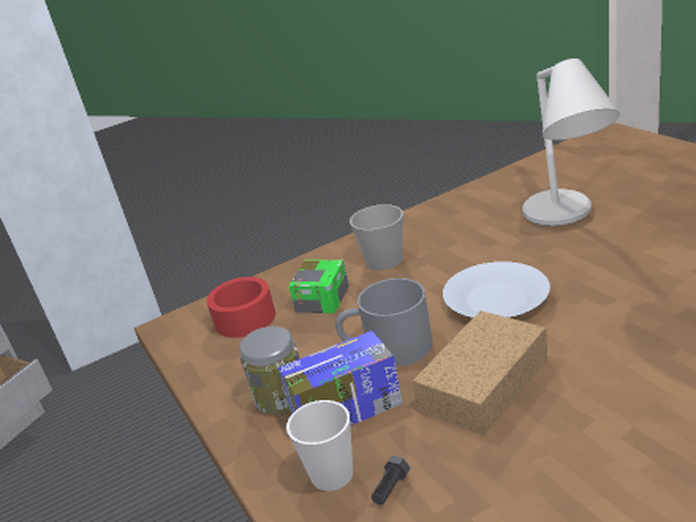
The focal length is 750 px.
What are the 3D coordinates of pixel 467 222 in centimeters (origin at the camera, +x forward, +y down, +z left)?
(131.2, -6.7, -20.7)

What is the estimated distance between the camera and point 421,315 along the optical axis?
3.208 feet

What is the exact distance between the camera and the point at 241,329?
1119 mm

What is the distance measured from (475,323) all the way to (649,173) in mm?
579

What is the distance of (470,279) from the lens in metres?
1.128

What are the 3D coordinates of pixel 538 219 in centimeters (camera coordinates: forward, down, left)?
(124.7, -6.8, -31.3)

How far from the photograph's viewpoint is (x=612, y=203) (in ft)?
4.185

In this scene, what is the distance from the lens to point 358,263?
1.256 m

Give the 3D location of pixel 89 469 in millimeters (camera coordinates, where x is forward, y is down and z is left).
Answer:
(2149, 607, 754)

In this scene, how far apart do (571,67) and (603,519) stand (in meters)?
0.611

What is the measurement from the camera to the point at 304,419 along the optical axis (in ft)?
2.742

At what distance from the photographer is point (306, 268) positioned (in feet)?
3.843

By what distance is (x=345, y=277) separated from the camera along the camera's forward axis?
118.2 cm

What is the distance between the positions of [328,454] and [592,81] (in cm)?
62.4

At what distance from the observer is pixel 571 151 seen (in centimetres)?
148.7

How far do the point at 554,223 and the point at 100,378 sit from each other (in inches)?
71.83
